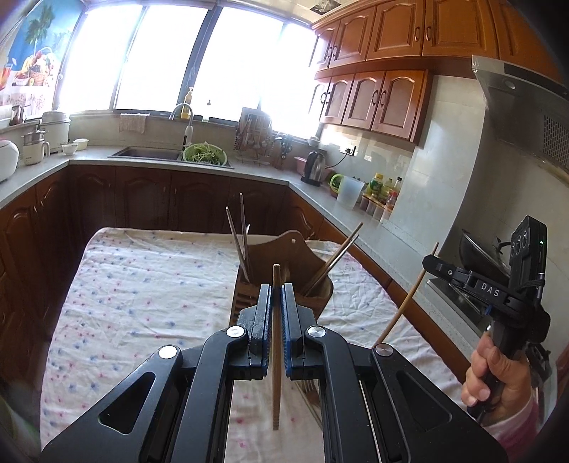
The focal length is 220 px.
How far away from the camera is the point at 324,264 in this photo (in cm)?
36.6

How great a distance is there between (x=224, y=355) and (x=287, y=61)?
7.310 feet

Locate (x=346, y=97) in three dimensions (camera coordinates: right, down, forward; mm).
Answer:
(499, -926, 1232)

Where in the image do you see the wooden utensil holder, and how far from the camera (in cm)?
[306, 256], 36.1 cm

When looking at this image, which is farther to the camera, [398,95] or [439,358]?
[398,95]

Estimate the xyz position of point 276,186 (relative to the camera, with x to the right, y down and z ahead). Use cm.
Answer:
(1.7, -29.8, 135.4)

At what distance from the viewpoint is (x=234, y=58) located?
56.67 inches

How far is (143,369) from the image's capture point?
49 mm

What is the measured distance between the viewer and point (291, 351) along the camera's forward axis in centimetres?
6.7

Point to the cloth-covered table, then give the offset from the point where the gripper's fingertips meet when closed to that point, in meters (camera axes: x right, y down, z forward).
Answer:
(149, 285), offset (-0.251, 0.070, 0.256)

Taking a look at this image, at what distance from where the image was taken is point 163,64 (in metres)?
1.266

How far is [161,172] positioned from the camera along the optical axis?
1083 mm

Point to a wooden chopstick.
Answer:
(276, 374)

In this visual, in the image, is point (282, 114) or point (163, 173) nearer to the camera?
point (163, 173)

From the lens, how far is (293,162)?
5.757ft

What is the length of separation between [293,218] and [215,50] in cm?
160.1

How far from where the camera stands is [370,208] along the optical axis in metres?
1.162

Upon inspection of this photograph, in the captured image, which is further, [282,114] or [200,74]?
[282,114]

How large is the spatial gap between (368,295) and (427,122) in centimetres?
88.1

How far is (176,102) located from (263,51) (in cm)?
90.0
